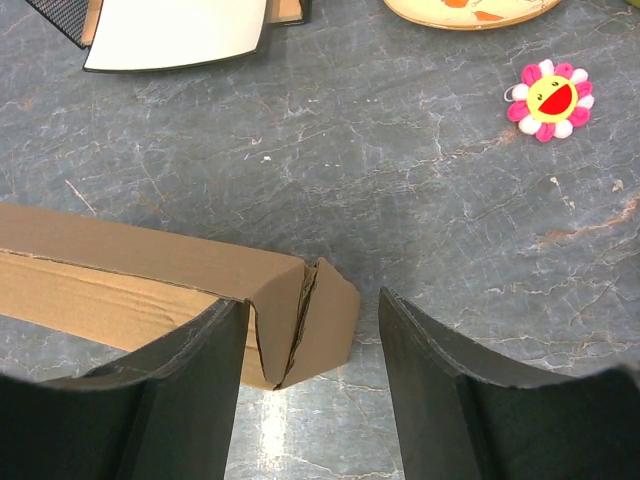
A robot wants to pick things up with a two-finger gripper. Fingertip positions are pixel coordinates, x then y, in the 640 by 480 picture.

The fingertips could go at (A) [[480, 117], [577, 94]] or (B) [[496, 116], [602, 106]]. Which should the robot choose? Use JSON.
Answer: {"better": "B", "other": "finger_hits_object"}

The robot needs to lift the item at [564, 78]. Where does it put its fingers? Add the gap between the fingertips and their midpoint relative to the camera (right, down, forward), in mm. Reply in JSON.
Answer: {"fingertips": [[497, 111], [598, 93]], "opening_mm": 82, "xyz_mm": [201, -122, 342]}

